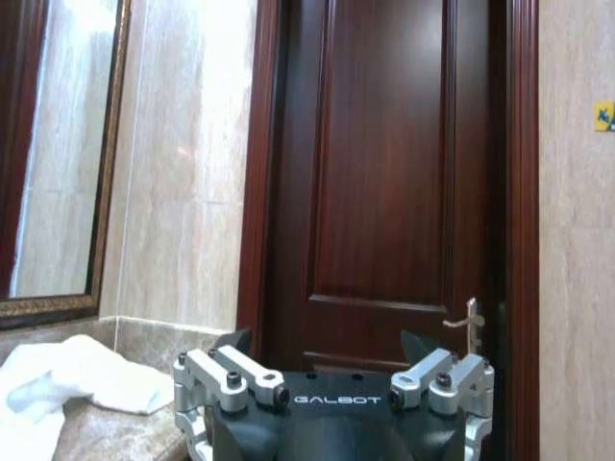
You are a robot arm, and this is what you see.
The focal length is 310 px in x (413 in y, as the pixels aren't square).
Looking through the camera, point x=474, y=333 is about 94.4 cm away.
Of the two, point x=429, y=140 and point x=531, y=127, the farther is point x=429, y=140.
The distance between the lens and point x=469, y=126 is 100.6 cm.
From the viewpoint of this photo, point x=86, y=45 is 106.9 cm away.
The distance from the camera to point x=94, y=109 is 104.2 cm.
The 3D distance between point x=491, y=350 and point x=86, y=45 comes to 150.6 cm.
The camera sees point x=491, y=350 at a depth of 91.2 cm.
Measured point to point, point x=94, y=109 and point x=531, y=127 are 135.9 cm apart.
